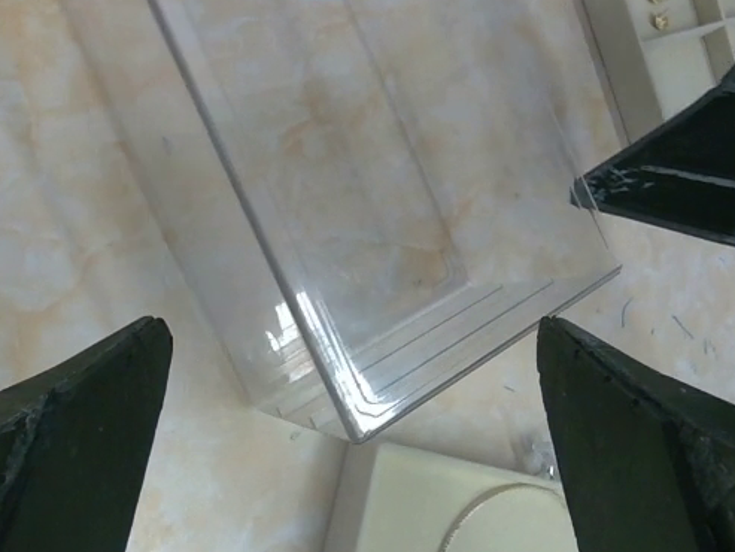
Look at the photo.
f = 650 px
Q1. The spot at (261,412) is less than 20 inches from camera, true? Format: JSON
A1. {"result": true}

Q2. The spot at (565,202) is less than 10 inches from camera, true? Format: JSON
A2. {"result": false}

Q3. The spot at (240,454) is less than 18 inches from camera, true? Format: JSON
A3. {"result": true}

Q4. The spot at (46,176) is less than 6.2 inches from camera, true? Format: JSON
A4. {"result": false}

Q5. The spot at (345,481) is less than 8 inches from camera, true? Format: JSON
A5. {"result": false}

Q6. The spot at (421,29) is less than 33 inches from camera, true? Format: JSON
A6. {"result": true}

